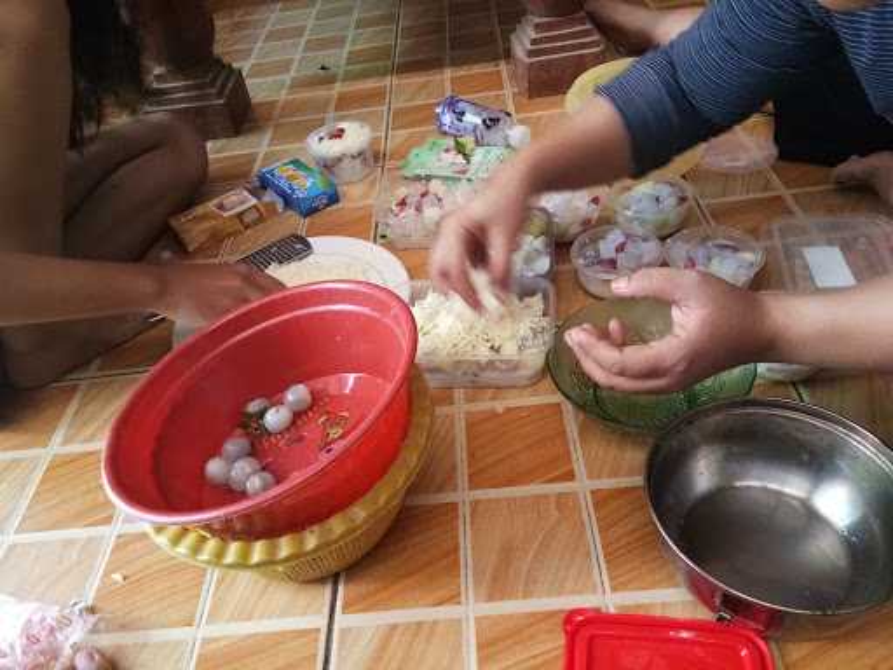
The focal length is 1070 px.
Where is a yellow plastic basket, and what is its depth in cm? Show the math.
Location: (320, 536)
Edges: (197, 564), (428, 456)
Size in pixels = sqrt((428 - 197)**2 + (564 - 456)**2) = 255 px
True size ~ 21.7 cm
Depth = focal length * true size / size in pixels = 1070 * 21.7 / 255 = 91.1 cm
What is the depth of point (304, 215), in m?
1.45
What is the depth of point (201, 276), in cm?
112.9
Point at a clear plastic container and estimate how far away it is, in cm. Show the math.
Location: (490, 363)
Edges: (424, 374), (553, 328)
Size in pixels = sqrt((553 - 424)**2 + (374 - 328)**2) = 137 px
True size ~ 14.5 cm
Depth = focal length * true size / size in pixels = 1070 * 14.5 / 137 = 113.2 cm
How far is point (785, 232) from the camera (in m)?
1.22
